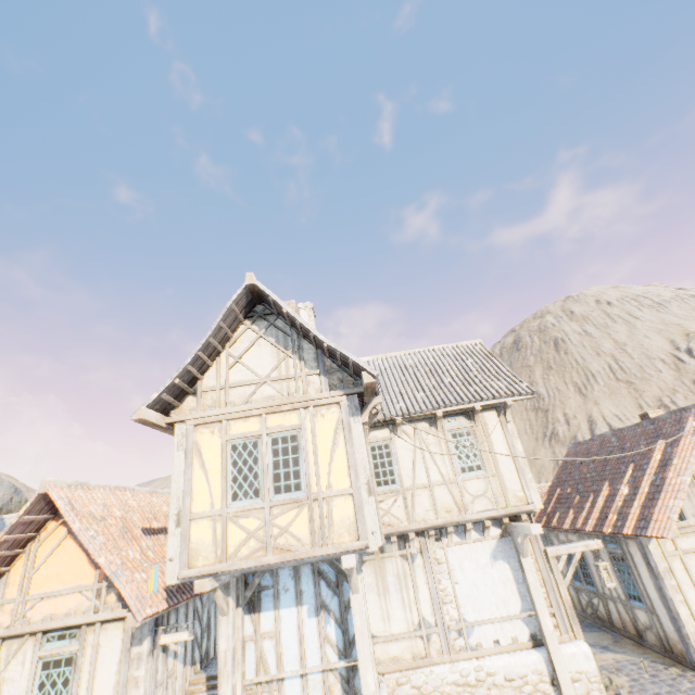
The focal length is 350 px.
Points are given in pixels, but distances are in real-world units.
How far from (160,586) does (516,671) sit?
8.66m

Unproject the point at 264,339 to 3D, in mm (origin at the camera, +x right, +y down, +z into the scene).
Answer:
(-2028, -199, 8484)

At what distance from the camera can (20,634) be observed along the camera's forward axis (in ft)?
25.6

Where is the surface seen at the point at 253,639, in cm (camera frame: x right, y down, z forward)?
(-209, 648, 773)

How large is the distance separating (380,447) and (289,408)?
3812 mm

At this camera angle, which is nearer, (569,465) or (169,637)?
(169,637)

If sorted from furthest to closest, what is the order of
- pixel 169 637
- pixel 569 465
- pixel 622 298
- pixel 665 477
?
1. pixel 622 298
2. pixel 569 465
3. pixel 665 477
4. pixel 169 637

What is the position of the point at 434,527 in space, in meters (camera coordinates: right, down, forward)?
(2.38, 4.88, 9.45)

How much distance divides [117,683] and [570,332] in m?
87.2

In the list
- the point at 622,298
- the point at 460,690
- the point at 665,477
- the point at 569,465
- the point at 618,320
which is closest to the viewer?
the point at 460,690

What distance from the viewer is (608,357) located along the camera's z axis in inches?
2467

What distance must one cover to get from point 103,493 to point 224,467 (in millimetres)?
4970

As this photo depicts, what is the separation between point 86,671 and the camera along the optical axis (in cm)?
750

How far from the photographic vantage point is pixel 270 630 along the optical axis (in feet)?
25.6

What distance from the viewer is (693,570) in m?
9.02

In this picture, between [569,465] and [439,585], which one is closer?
[439,585]

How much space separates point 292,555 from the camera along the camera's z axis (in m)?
6.49

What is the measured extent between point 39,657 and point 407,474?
369 inches

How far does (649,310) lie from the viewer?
71.8m

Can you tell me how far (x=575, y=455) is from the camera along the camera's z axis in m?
15.8

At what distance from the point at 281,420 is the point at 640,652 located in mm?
12009

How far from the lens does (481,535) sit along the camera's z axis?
9.72 metres
